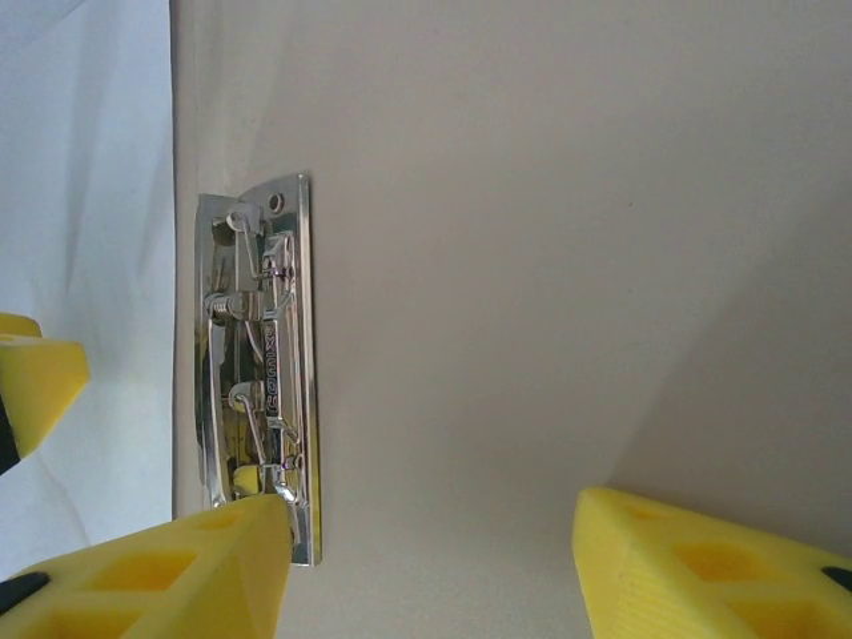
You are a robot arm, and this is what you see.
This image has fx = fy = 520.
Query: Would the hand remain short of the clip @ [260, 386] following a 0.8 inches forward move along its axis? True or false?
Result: True
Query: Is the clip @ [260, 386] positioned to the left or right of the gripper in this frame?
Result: To grasp the clip @ [260, 386], the jaws have to slide left.
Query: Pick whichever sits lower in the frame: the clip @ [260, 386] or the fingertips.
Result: In the frame, the fingertips appear lower than the clip @ [260, 386].
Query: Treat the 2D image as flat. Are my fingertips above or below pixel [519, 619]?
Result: In the 2D image, the fingertips are above pixel [519, 619].
